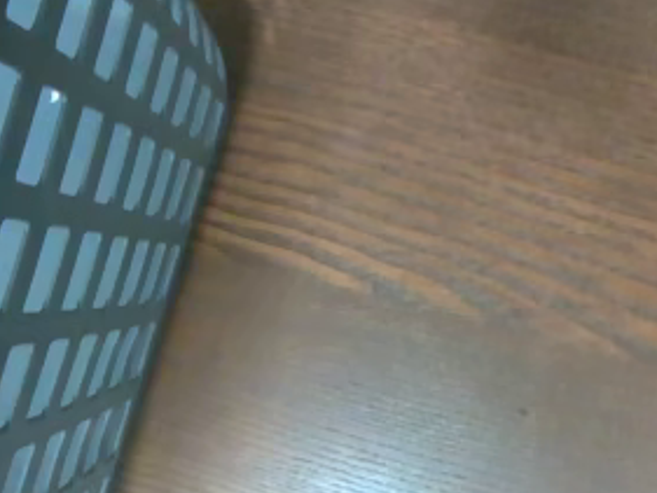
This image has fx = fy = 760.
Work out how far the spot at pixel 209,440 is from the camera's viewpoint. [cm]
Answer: around 39.5 cm
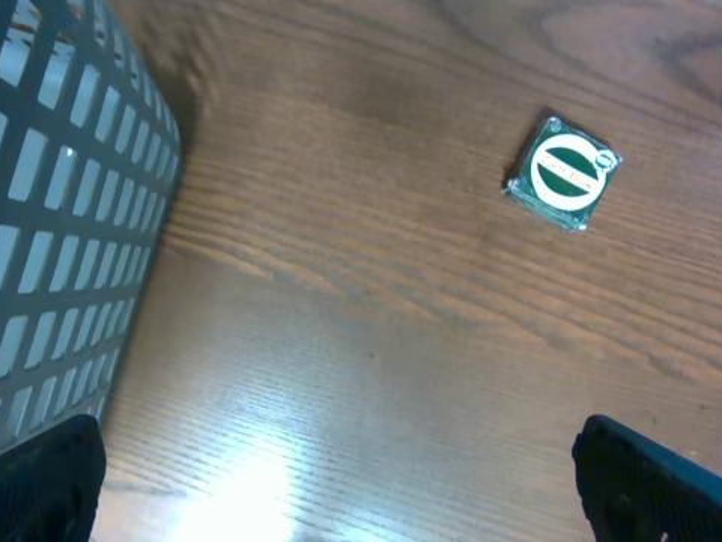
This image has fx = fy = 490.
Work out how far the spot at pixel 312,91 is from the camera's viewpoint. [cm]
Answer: around 38.7 cm
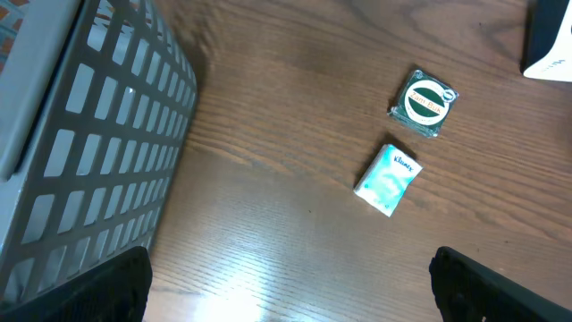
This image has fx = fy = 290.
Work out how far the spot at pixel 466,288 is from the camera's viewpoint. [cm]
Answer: around 7.3 cm
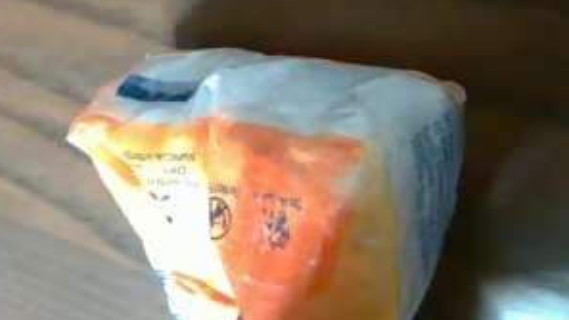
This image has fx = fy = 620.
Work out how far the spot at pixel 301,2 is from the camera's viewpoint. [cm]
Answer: around 8.7 cm
